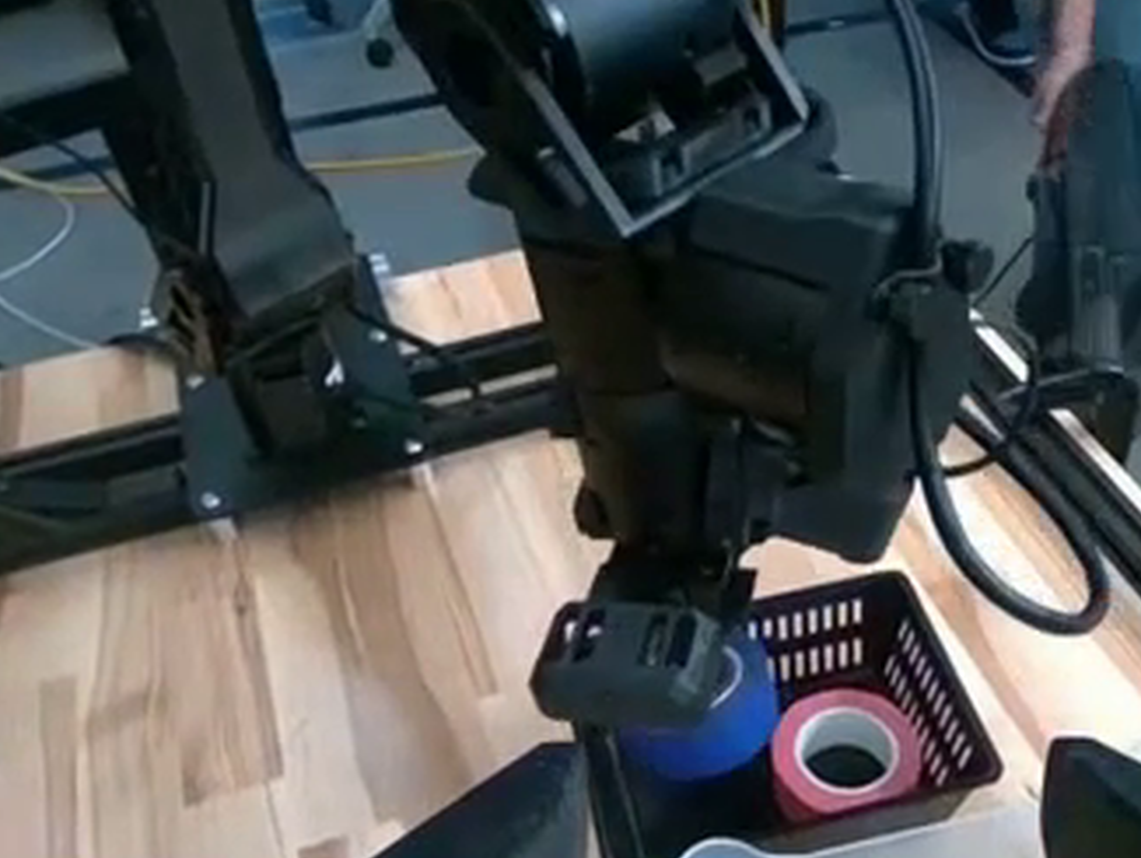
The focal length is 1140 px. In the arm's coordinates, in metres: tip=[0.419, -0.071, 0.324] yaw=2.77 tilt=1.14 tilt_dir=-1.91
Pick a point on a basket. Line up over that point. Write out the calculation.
Basket: at (932, 716)
Spot straight below the gripper: below the picture
Offset right in the picture ~ 0.053 m
Offset up in the picture ~ 0.231 m
Picture right, in the arm's axes = (cos(yaw), sin(yaw)) = (cos(2.77), sin(2.77)) = (-0.932, 0.363)
Picture up, in the arm's axes = (-sin(yaw), cos(yaw)) = (-0.363, -0.932)
Move = offset right * picture right + offset up * picture up = 0.053 * (-0.932, 0.363) + 0.231 * (-0.363, -0.932) = (-0.133, -0.196) m
Target = tip + move = (0.419, -0.071) + (-0.133, -0.196) = (0.286, -0.267) m
Distance to move = sqrt((-0.133)**2 + (-0.196)**2) = 0.237 m
Lined up to begin with (within 0.02 m)? 0.237 >= 0.02, so no
